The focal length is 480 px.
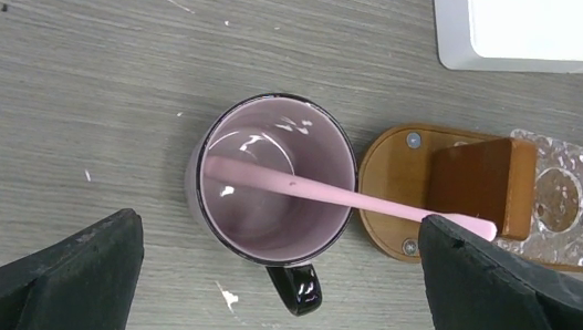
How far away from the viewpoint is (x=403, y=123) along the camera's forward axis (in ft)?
1.222

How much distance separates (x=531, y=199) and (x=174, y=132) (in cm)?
22.4

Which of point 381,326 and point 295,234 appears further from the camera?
point 381,326

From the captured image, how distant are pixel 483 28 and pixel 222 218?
0.270 metres

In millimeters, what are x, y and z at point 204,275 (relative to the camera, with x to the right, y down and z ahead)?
(-58, 73, 317)

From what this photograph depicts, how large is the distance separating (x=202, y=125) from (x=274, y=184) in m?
0.082

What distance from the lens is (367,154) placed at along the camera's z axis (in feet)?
1.094

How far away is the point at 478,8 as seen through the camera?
0.394 metres

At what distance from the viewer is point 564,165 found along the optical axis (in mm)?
300

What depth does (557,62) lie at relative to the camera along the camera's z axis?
0.392m

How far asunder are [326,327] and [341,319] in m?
0.012

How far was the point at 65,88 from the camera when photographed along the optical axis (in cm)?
29.6

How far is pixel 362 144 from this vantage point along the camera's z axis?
36.0 cm

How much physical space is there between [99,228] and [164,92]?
0.679 ft

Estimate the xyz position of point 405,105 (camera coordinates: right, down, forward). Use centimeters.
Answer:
(8.9, -4.6, 37.4)

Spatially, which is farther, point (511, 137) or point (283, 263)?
point (511, 137)

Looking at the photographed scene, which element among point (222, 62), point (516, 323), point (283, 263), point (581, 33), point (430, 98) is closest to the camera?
point (516, 323)

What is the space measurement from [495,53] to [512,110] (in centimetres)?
7.0

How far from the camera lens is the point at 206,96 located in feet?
1.064

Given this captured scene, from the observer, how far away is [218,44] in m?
0.329

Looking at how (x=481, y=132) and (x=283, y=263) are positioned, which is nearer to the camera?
(x=283, y=263)

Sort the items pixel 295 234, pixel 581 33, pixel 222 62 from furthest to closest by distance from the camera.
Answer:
pixel 581 33
pixel 222 62
pixel 295 234

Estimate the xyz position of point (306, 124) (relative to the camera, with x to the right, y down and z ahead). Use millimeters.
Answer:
(9, -23, 271)
